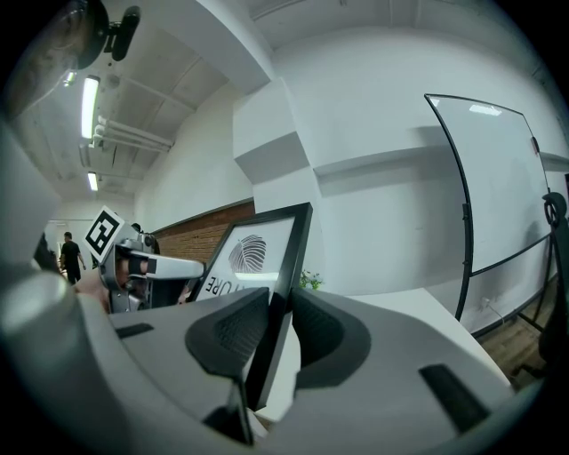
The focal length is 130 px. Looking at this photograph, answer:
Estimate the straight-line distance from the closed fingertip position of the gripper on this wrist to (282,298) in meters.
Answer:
0.013

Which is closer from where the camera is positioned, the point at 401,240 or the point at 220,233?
the point at 401,240

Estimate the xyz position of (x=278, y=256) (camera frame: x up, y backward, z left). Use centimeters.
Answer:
(-3.2, -13.2, 0.5)

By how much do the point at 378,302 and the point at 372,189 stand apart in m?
0.627

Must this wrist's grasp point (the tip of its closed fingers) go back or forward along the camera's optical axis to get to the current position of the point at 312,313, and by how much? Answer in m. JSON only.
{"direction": "back", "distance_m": 0.025}

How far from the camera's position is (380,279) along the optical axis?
0.702 m

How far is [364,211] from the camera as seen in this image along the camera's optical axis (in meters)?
0.751

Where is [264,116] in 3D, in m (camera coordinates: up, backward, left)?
(0.615, -0.649, 0.110)

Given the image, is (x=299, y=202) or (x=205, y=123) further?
(x=205, y=123)

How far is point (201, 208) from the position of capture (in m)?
1.224

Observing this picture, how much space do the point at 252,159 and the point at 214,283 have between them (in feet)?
2.422

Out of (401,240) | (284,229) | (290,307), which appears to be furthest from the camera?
(401,240)

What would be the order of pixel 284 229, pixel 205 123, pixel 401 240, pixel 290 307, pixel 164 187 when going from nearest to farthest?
1. pixel 290 307
2. pixel 284 229
3. pixel 401 240
4. pixel 205 123
5. pixel 164 187

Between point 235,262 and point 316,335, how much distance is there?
0.373ft

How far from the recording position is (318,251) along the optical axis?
68.5 cm

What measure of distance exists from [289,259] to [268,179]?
30.11 inches

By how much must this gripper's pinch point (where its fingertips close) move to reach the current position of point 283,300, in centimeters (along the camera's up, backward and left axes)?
(-1.4, -0.1, -0.7)

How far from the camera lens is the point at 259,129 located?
0.662 metres

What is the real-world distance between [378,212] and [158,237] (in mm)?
3394

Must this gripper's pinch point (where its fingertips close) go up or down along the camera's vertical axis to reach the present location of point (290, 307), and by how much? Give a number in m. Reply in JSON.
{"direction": "down", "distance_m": 0.021}

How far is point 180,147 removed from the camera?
1.492 meters

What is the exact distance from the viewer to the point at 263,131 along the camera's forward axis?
0.650 metres

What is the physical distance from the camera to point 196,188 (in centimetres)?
126.6

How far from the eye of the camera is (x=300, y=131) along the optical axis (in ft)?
2.041

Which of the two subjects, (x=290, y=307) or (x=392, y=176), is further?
(x=392, y=176)

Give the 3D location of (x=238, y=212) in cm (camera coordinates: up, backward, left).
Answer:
(10.0, -117.7, 40.5)

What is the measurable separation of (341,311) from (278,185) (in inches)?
30.57
